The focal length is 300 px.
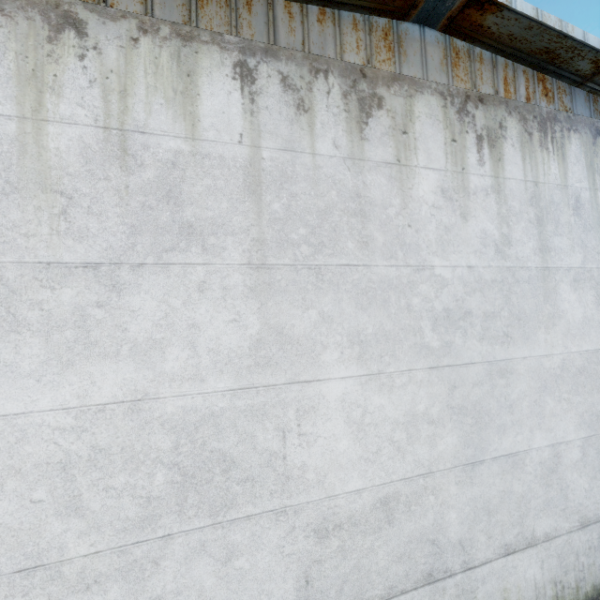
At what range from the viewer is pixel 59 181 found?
2895 millimetres

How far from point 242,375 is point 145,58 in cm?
355

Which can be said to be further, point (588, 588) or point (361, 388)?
point (588, 588)

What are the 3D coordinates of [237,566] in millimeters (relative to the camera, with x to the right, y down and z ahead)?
(-650, 2782, 3129)

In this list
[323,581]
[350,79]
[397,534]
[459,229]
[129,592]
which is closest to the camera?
[129,592]

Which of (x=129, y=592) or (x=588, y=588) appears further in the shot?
(x=588, y=588)

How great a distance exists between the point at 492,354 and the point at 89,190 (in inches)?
212

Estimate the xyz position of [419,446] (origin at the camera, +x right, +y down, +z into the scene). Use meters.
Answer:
(1.54, 1.89, 3.86)

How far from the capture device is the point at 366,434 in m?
3.65

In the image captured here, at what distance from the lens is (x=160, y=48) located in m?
3.25

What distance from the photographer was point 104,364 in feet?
9.52

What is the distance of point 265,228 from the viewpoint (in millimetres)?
3461

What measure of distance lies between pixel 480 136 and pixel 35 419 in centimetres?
649

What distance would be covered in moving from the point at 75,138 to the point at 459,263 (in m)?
4.79

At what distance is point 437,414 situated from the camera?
13.0 ft

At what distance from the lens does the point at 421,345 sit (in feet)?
13.0

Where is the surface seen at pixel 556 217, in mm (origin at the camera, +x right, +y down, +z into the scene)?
(4187, -1339, 4898)

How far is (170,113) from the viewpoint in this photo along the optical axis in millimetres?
3236

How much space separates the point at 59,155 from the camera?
2.91 m

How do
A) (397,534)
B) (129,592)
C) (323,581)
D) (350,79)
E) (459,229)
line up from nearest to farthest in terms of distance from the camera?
(129,592) < (323,581) < (397,534) < (350,79) < (459,229)

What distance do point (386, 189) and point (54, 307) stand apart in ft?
13.0

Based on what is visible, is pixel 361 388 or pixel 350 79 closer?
pixel 361 388

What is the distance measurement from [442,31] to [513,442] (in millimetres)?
6099
